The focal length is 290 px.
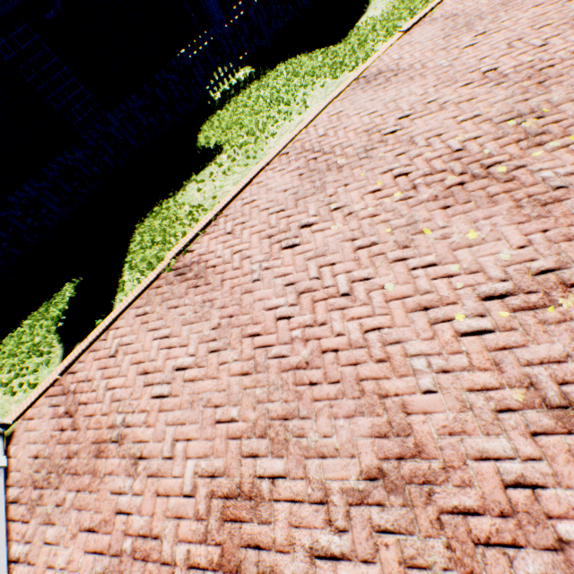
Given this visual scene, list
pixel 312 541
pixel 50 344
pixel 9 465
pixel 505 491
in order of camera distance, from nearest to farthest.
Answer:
pixel 505 491 → pixel 312 541 → pixel 9 465 → pixel 50 344

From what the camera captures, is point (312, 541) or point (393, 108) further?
point (393, 108)

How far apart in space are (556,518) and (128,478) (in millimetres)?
3832

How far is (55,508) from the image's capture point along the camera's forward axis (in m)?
3.37

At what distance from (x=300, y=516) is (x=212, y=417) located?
4.37 ft

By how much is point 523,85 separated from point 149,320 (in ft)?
21.8

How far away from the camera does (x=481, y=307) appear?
2.76 metres

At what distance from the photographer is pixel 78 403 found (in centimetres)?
415

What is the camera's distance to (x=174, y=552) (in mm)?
2637

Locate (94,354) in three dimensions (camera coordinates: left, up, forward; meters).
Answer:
(3.08, -1.08, 4.59)

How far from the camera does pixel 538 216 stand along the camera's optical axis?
3020 millimetres

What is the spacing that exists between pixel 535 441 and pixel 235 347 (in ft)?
9.59

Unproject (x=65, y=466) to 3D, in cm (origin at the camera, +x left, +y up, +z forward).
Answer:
(281, -228, 363)

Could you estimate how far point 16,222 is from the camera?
7.03m

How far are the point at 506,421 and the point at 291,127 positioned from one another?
6166 mm

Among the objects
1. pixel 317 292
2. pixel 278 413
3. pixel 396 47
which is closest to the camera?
pixel 278 413

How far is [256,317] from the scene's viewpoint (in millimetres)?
3740

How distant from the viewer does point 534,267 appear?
277 cm

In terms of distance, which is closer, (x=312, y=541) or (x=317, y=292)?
(x=312, y=541)

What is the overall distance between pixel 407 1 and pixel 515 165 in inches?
323

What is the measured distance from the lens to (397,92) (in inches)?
212

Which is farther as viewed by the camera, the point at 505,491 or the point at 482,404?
the point at 482,404

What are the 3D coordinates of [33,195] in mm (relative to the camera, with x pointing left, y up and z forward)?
(6190, 2246, 7012)
